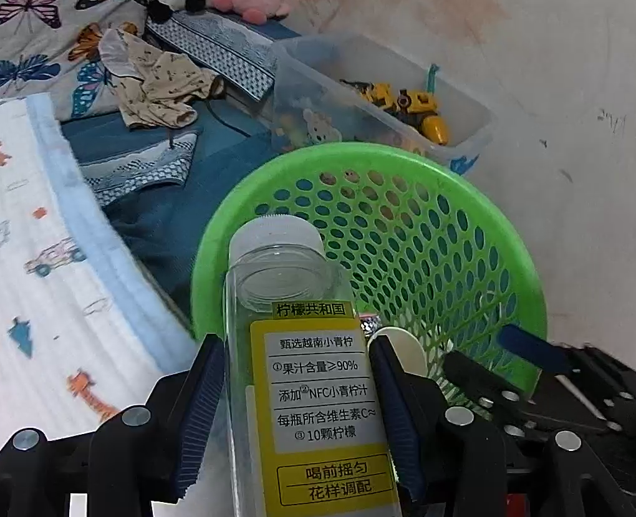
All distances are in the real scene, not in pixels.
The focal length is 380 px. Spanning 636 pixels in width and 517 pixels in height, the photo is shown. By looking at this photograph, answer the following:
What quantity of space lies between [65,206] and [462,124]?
785 mm

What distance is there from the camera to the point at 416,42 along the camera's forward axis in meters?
0.779

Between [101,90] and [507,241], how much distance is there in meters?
0.936

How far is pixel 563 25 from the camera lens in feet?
1.779

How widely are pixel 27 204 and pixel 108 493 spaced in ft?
0.989

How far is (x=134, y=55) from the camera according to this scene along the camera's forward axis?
2.684ft

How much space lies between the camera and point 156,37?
954 mm

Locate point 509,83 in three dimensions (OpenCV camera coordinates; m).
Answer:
(0.418, -0.371, 0.692)

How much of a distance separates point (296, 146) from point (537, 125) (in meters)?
0.536

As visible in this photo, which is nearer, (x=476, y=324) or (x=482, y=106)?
(x=476, y=324)

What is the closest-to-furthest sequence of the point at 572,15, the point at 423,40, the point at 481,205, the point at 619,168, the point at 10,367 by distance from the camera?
the point at 10,367, the point at 481,205, the point at 572,15, the point at 619,168, the point at 423,40

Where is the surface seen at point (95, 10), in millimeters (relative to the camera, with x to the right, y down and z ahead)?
(-597, -679, 756)

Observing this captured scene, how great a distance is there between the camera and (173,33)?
93.0cm

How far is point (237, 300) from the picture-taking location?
0.368 ft

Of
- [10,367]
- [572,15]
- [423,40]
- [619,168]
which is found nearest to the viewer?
[10,367]

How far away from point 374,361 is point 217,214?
7.48 inches

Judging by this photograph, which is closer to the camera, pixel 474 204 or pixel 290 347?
pixel 290 347

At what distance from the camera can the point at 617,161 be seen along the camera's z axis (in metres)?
0.606

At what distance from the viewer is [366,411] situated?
0.096 meters

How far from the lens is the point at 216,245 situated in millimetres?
254

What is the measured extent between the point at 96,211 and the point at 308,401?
257 mm

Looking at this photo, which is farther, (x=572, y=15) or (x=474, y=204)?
(x=572, y=15)

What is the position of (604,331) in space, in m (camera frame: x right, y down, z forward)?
(0.753, 0.194, 0.788)
